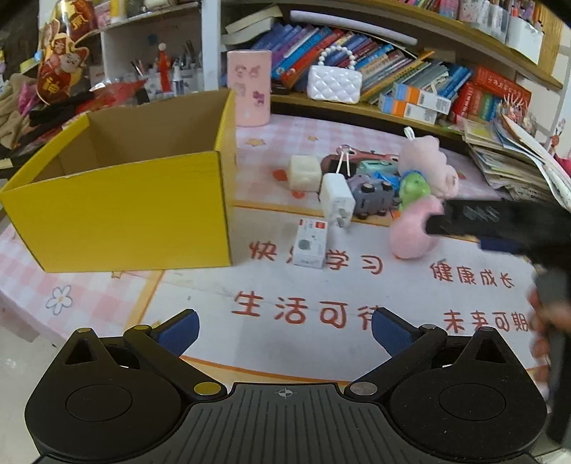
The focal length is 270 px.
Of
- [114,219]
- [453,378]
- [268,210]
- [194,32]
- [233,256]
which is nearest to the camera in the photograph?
[453,378]

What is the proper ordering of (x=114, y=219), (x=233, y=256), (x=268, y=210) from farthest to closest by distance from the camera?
(x=268, y=210) → (x=233, y=256) → (x=114, y=219)

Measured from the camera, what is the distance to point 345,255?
269mm

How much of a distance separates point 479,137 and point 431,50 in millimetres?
276

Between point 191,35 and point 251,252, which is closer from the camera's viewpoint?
point 251,252

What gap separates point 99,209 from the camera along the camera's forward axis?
17.4 cm

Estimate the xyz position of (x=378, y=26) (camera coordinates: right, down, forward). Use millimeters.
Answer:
(225, -546, 466)

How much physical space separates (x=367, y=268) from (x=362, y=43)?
56.0 cm

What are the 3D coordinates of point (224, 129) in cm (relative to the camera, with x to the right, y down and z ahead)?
(-5.3, -9.8, 20.5)

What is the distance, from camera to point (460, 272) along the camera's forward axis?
10.28 inches

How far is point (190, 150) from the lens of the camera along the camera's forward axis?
0.358m

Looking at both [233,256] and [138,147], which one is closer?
[233,256]

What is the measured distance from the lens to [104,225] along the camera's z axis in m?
0.187

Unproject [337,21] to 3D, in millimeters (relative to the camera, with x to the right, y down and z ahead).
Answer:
(114, -512, 440)

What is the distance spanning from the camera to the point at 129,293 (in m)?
0.216

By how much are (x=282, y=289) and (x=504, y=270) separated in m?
0.295

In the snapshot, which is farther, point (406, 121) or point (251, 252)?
point (406, 121)

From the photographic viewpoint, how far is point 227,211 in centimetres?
20.5

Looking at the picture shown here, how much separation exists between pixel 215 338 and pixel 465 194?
0.452 metres

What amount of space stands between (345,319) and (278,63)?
62.4 centimetres

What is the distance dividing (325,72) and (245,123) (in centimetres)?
22.1

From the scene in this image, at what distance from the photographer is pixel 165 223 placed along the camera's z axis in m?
0.198

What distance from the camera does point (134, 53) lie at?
627mm
